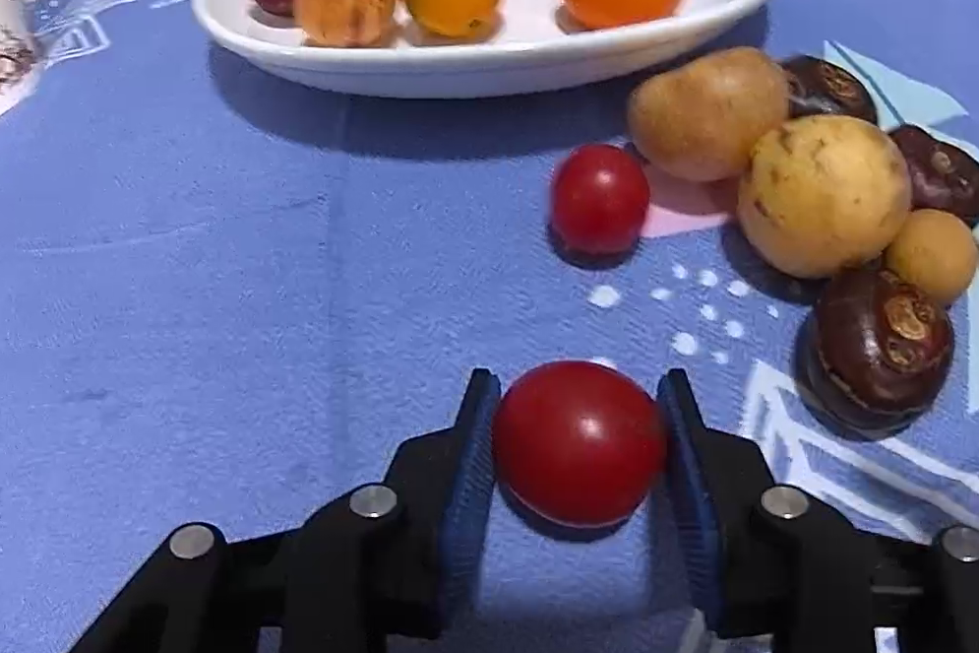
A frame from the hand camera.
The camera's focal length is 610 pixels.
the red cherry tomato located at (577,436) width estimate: 3 cm
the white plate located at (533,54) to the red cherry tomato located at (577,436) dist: 10 cm
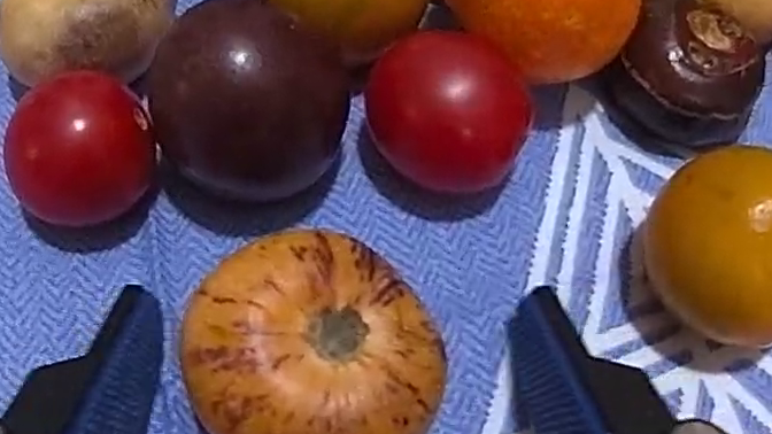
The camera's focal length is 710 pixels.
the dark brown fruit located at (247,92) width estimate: 4 cm
